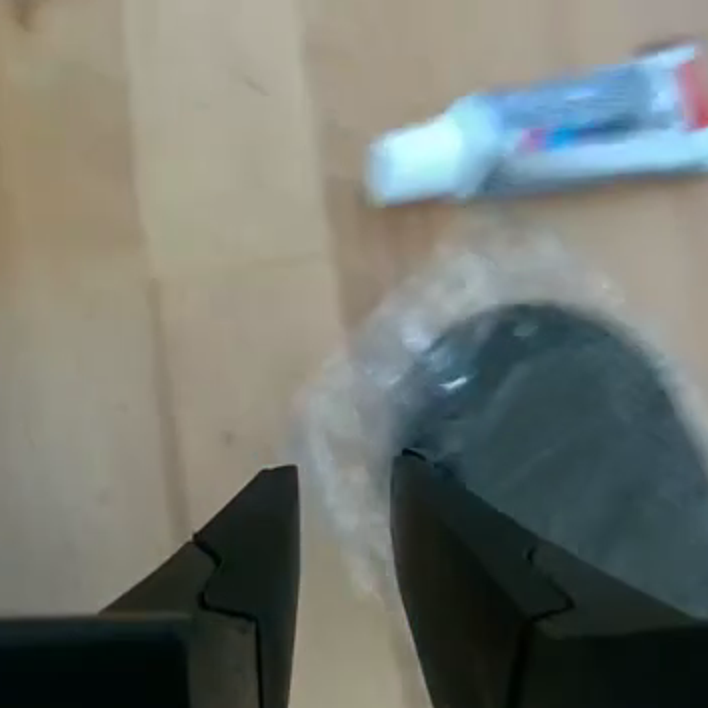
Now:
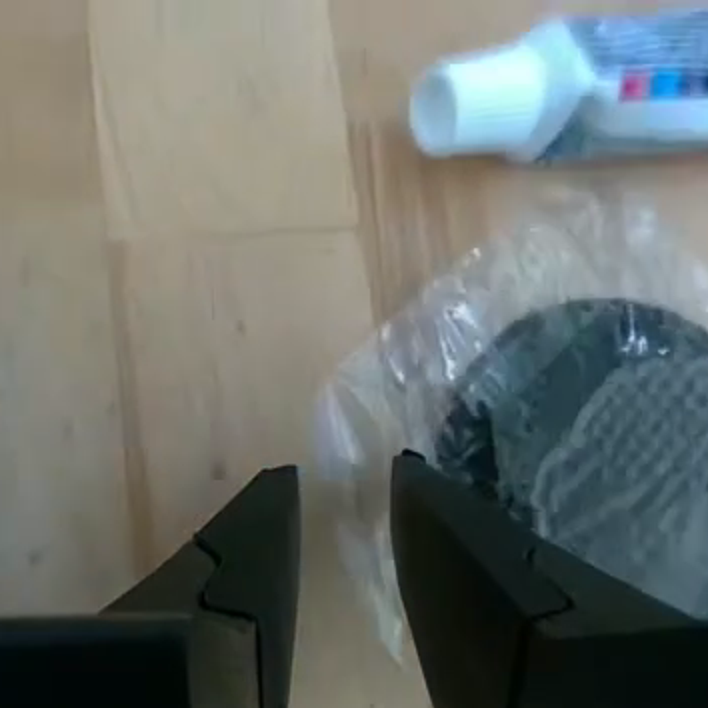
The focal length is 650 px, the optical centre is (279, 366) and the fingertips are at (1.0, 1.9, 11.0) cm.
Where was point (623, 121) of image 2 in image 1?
[531, 168]
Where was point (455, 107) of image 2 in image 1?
[391, 169]
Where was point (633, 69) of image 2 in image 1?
[537, 129]
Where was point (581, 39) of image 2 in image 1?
[493, 109]
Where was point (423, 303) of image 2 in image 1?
[382, 310]
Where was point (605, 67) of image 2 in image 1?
[511, 130]
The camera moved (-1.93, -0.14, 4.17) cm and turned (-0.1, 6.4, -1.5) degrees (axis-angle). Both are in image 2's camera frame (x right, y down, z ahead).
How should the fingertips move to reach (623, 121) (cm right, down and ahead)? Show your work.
Same point in image 1: (531, 168)
Lens distortion: small
Without the rotation = (531, 168) rotated by (0.1, -6.4, 1.5) degrees = (456, 179)
Disparity in x = 456 - 623 = -167 px
Pixels from centre = 456 - 279 = 177 px
Depth = (focal length * move right - pixels from centre * move ahead) / disparity = (650 * (-1.93) - 177 * 4.17) / (-167) = (-1254.5 - 738.09) / (-167) = -1992.59 / (-167) = 11.9 cm
Right of the camera ≈ 6.4 cm
Down from the camera ≈ -4.6 cm
Offset = (right, down, depth) - fingertips = (6.4, -4.6, 11.9) - (1.0, 1.9, 11.0) = (5.4, -6.5, 0.9) cm
Between the fingers? no
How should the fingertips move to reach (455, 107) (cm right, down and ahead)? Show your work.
Same point in image 1: (391, 169)
Lens distortion: small
Without the rotation = (391, 169) rotated by (0.1, -6.4, 1.5) degrees = (322, 172)
Disparity in x = 322 - 455 = -133 px
Pixels from centre = 322 - 279 = 43 px
Depth = (focal length * move right - pixels from centre * move ahead) / disparity = (650 * (-1.93) - 43 * 4.17) / (-133) = (-1254.5 - 179.31) / (-133) = -1433.81 / (-133) = 10.8 cm
Right of the camera = (x - centre x) * depth / focal length = (455 - 279) * 10.8 / 650 = 2.9 cm
Down from the camera = (y - centre y) * depth / focal length = (107 - 366) * 10.8 / 650 = -4.3 cm
Offset = (right, down, depth) - fingertips = (2.9, -4.3, 10.8) - (1.0, 1.9, 11.0) = (1.9, -6.2, -0.2) cm
Between the fingers? no
